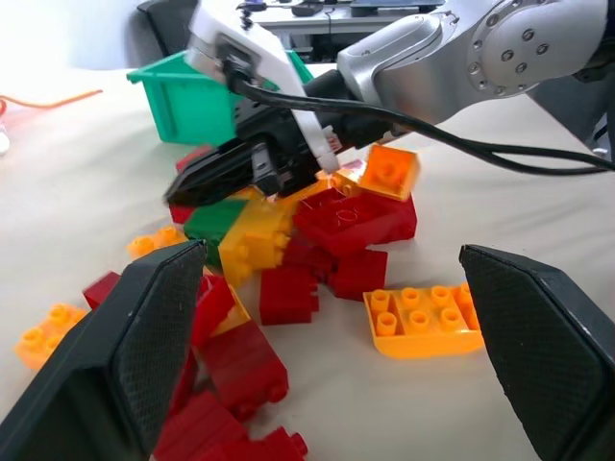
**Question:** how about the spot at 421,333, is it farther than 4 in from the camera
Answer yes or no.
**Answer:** yes

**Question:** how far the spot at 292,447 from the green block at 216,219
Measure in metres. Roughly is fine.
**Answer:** 0.14 m

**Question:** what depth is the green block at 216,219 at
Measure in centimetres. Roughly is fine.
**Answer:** 24 cm

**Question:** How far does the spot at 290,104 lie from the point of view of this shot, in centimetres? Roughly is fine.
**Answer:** 18 cm

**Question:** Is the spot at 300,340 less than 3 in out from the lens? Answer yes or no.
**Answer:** no

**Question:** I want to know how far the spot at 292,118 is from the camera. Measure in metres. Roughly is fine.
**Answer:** 0.21 m

